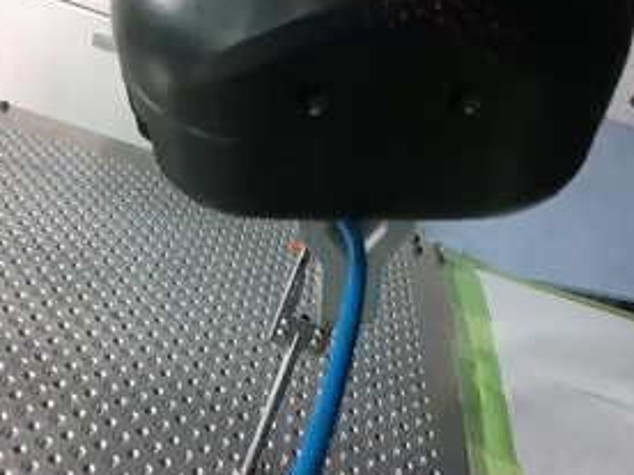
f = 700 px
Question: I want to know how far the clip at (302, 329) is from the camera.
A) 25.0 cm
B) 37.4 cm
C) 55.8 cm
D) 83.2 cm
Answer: B

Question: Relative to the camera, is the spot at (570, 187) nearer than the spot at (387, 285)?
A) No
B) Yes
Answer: A

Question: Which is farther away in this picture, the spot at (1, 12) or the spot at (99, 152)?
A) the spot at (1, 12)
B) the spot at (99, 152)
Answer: A

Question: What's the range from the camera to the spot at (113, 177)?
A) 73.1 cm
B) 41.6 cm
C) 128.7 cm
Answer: A

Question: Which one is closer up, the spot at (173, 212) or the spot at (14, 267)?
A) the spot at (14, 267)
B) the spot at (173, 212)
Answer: A

